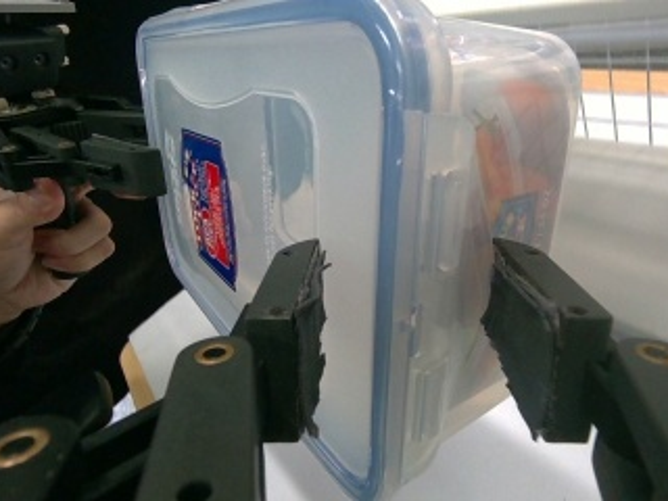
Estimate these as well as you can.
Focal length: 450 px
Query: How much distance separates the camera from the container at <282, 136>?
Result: 131 mm
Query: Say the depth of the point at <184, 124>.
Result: 206 mm
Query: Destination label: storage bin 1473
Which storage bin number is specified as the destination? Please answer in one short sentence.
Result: The specified destination is storage bin 1473.
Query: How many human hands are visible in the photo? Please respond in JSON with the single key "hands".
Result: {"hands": 1}
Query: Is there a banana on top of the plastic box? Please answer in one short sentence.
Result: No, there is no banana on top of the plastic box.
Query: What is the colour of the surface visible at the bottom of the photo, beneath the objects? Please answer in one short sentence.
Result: The surface is white.
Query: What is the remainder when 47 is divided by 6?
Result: The remainder is 5.
